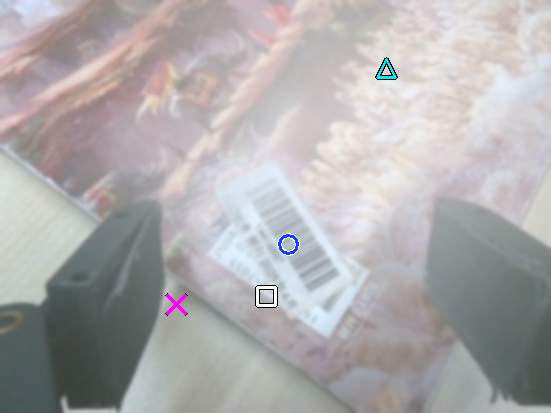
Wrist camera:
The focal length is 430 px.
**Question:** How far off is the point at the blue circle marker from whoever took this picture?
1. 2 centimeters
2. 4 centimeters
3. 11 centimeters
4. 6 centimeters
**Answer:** 3

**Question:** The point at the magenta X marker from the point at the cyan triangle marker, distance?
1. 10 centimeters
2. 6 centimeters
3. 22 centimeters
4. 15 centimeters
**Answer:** 1

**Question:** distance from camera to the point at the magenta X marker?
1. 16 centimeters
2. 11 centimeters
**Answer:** 2

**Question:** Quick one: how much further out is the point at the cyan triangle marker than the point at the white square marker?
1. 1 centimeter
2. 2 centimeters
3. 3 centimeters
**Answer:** 3

